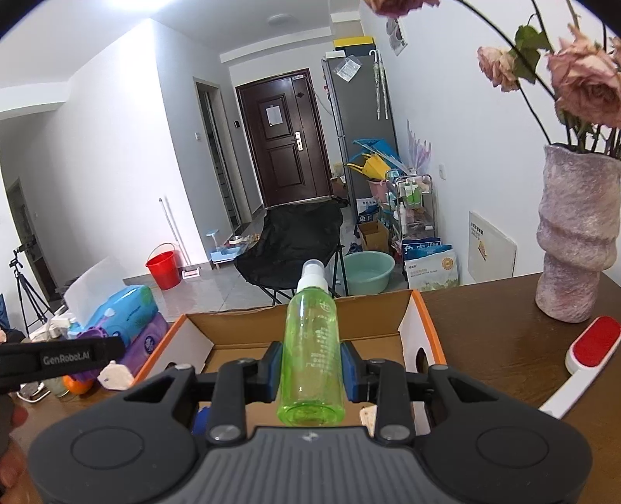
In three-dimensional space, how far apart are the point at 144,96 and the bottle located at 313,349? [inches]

~117.5 inches

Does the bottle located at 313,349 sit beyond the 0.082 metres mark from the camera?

Yes.

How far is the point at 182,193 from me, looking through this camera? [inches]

96.4 inches, roughly.

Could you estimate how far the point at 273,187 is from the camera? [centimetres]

About 459.1 centimetres from the camera.

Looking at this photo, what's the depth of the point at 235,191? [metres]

It's 3.738 metres away.

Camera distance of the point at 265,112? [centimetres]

399.0 centimetres.

